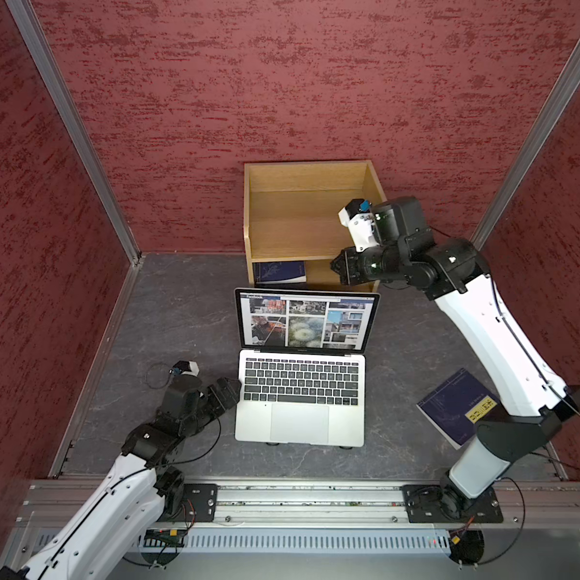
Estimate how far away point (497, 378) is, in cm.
46.3
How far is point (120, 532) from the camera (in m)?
0.56
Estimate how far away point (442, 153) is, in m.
0.97
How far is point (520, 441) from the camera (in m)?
0.45
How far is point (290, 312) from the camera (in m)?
0.76
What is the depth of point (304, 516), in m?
0.74
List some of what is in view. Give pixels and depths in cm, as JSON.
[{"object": "white perforated cable tray", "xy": [193, 540], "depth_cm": 71.9}]
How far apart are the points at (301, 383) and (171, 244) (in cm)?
70.7
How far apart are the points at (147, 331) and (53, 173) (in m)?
0.47
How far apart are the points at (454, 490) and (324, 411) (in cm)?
30.0
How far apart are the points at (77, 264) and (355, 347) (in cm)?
76.7
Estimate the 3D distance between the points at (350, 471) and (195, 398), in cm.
41.0
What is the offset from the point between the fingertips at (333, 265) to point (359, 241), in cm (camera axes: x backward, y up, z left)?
9.8, 3.5, -3.2
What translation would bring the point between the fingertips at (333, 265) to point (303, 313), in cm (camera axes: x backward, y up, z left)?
-5.5, -10.1, 5.7
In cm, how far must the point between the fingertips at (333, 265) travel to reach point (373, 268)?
13.9
